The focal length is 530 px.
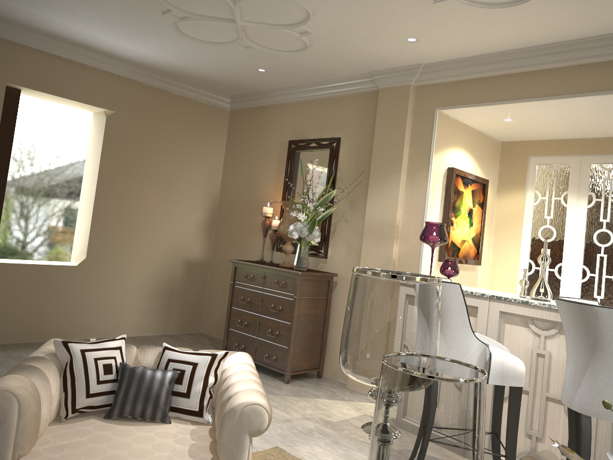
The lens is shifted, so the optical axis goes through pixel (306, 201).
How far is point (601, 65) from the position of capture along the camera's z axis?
10.0ft

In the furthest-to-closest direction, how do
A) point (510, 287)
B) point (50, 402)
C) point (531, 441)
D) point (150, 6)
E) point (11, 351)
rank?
1. point (510, 287)
2. point (11, 351)
3. point (150, 6)
4. point (531, 441)
5. point (50, 402)

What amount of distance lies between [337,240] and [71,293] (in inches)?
87.7

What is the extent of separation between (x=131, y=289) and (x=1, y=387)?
3.32m

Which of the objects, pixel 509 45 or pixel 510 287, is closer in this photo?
pixel 509 45

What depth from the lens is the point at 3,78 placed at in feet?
12.9

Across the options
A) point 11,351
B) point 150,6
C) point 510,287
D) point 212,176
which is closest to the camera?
point 150,6

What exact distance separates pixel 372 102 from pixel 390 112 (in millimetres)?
265

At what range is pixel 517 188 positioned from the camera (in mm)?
4391

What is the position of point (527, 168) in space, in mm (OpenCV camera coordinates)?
(1818, -271, 4358)

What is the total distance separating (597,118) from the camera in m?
3.52

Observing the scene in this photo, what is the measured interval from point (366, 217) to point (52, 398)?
2.65 m

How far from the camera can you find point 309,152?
4.58 meters

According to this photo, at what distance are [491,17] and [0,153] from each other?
359 centimetres

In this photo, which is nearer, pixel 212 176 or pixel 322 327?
pixel 322 327

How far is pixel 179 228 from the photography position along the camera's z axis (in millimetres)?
5069

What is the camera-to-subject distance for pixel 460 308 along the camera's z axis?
2348 mm

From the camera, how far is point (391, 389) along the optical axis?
3.62ft

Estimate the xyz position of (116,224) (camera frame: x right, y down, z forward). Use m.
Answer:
(-1.65, 0.20, 4.61)

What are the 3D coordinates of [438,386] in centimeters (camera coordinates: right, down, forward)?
(26, 37, 105)

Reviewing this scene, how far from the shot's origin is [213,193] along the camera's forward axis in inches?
210

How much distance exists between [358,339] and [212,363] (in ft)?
2.81
